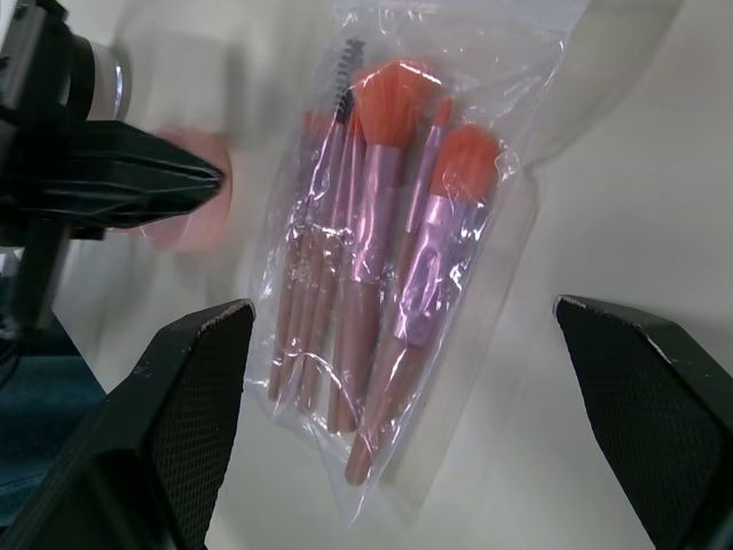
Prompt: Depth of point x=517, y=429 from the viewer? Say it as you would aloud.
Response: Eleven centimetres

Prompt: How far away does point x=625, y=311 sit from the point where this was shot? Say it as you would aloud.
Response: Eight centimetres

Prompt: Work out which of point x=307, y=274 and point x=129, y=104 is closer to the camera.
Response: Point x=307, y=274

